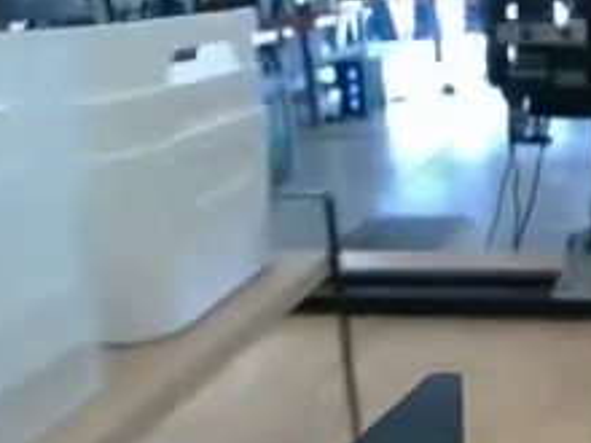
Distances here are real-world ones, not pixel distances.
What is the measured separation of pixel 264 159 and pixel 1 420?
8.09 inches

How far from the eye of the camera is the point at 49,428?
320 mm

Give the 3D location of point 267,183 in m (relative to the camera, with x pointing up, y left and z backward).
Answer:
(0.019, 0.012, -0.462)

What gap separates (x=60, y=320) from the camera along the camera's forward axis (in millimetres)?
321

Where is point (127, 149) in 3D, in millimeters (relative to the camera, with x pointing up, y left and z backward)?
(28, 63, -361)

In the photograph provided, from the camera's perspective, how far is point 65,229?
320 millimetres

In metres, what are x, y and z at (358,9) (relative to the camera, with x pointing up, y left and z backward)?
(1.137, -0.359, -4.764)

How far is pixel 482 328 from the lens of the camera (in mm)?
793

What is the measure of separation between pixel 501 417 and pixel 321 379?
6.70 inches

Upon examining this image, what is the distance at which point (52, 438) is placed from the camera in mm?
317

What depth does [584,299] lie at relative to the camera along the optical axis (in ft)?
2.45

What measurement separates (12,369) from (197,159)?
0.13 m

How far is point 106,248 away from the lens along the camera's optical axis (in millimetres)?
361

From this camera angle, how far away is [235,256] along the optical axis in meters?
0.43

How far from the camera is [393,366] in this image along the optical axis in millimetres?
736

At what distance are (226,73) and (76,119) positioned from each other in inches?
4.28
